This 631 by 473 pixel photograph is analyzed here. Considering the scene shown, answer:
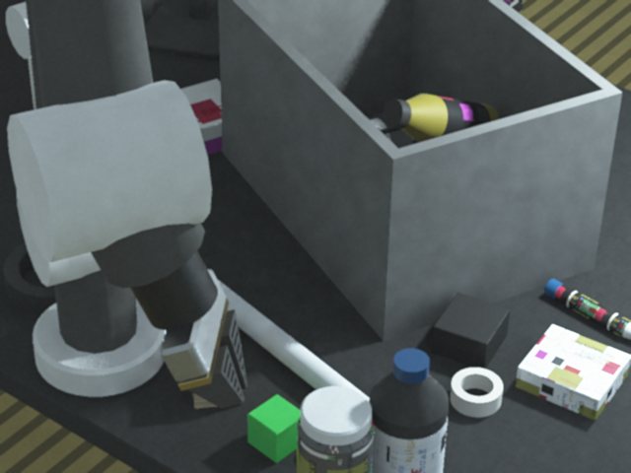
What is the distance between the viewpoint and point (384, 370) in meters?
1.46

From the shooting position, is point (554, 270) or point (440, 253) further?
point (554, 270)

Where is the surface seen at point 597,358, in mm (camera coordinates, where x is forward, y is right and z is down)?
(1441, 273, 117)

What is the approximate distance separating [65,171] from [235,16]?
2.370ft

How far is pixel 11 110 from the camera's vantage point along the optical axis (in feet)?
6.01

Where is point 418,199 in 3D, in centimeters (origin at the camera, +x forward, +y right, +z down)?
(141.0, 9.7, -3.5)

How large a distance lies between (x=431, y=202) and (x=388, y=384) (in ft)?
0.74

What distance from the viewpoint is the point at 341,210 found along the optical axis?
1.50 metres

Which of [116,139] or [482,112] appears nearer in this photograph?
[116,139]

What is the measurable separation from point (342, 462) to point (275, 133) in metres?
0.47

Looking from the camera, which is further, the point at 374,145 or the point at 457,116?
the point at 457,116

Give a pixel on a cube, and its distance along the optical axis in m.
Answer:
[274,428], 1.343 m

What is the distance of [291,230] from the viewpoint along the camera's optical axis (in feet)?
5.37

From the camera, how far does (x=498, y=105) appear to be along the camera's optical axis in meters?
1.66

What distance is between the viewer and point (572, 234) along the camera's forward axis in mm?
1547

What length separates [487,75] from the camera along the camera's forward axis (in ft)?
5.44

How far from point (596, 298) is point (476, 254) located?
6.06 inches

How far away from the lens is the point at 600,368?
4.691 ft
